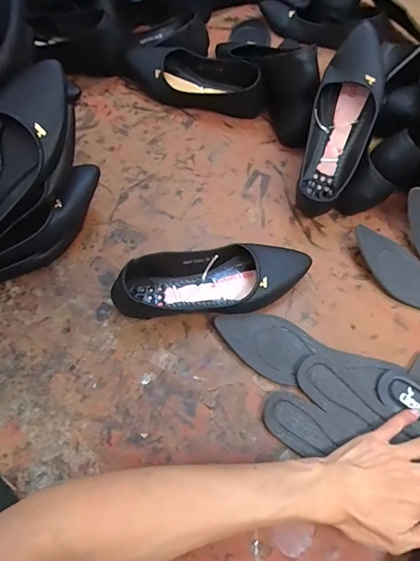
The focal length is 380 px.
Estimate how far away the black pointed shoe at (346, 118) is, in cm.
54.1
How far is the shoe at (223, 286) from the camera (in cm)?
48.8
